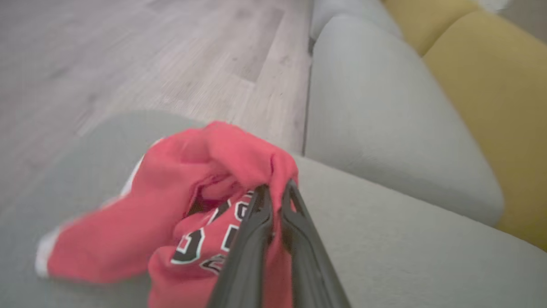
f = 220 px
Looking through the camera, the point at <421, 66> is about 102 cm away.
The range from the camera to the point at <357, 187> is 38 cm.
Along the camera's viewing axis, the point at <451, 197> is 55 cm out.
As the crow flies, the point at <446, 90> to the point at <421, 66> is 18 cm.
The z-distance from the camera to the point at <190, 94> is 92 cm.
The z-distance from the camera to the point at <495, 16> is 100 cm.
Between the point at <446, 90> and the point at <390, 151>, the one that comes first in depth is the point at <390, 151>.
